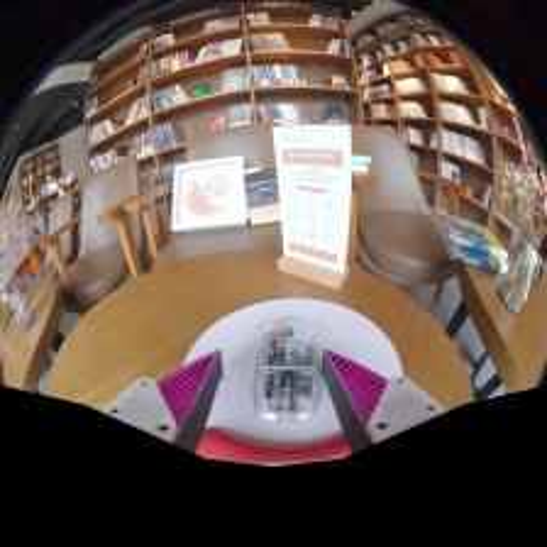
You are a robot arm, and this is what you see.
Checking pixel (357, 269) against pixel (245, 184), the one with less depth is pixel (357, 269).
Pixel (335, 211) and pixel (213, 101) differ in depth, and the closer of them is pixel (335, 211).
The Euclidean distance from pixel (421, 223) to pixel (335, 211) measures 74 centimetres.
Of pixel (406, 240) and pixel (406, 333), the camera is farther from pixel (406, 240).
The segment joining pixel (245, 184) and pixel (406, 240) has a length of 62 centimetres.
Pixel (421, 223) has a depth from the camera of 73 centimetres.
